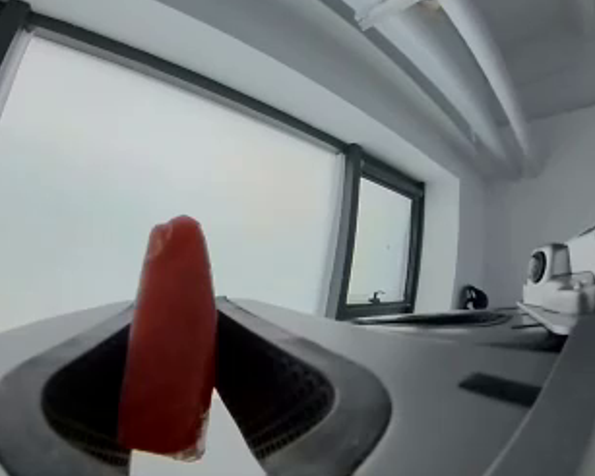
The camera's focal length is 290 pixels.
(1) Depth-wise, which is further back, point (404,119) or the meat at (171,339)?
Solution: Point (404,119) sits farther back.
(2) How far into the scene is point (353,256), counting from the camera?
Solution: Around 168.1cm.
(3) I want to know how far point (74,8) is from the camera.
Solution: 49.4cm, roughly.
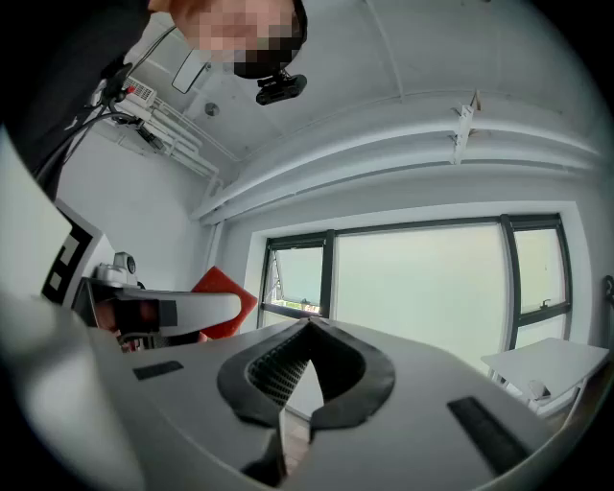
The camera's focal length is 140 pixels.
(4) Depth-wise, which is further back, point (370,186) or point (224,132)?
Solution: Point (224,132) sits farther back.
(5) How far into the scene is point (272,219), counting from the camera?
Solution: Around 154.7cm.
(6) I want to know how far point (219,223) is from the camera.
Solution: 188.0cm, roughly.
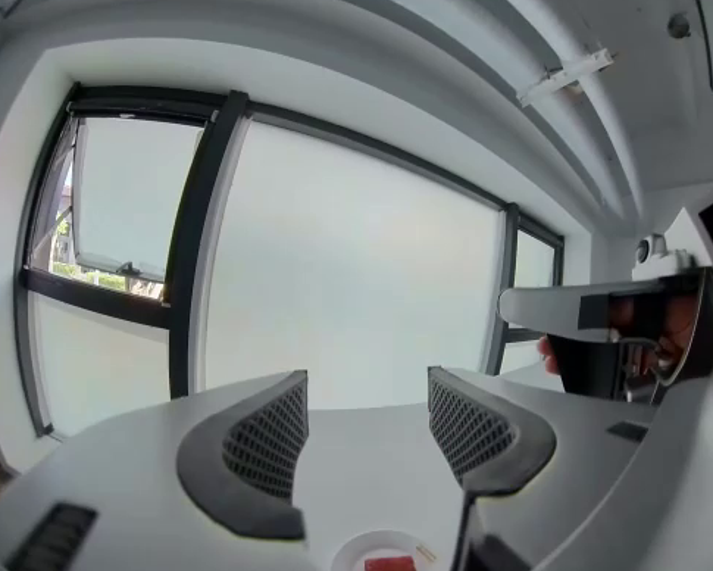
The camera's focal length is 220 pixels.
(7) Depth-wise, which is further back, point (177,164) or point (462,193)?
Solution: Point (462,193) sits farther back.
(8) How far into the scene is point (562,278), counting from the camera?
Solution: Around 148.9cm.
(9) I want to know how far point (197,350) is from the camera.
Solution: 74.3cm, roughly.
